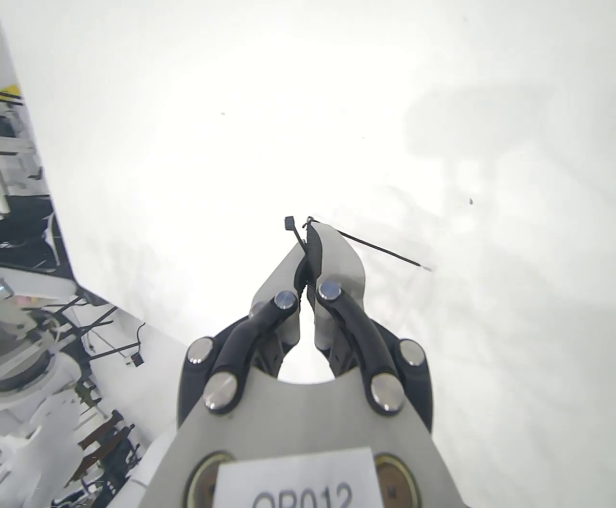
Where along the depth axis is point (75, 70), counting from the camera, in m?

Roughly 0.327 meters.

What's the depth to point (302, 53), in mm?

Roughly 177 millimeters.

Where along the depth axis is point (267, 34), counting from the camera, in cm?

Roughly 18.5 centimeters.

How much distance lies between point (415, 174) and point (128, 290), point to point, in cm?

Roughly 54.7 centimeters.

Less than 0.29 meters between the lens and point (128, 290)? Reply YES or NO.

NO.

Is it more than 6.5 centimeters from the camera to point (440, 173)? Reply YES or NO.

YES.

